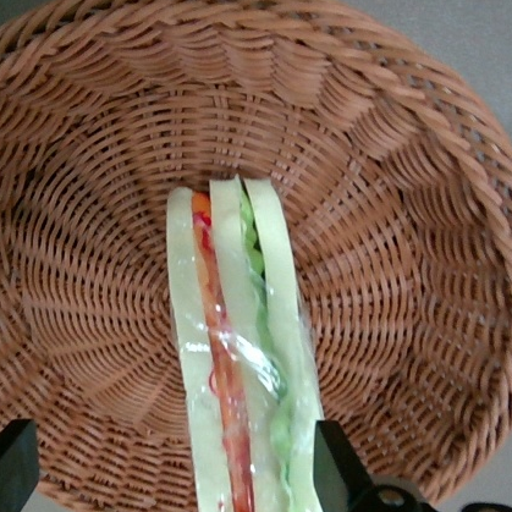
In the plane at right angles to the fingers, the tool must move to align with the basket seen at [40, 220] by 7.6 cm left and 6.6 cm up.
Relative to the camera, the wrapped sandwich seen at [236, 367] sits at a depth of 17.7 cm.
Lining my fingers up with the wrapped sandwich seen at [236, 367] takes a sideways move of 2.0 cm right.
Depth-wise, along the approach, the basket seen at [40, 220] lies in front of the fingers by 9.1 cm.
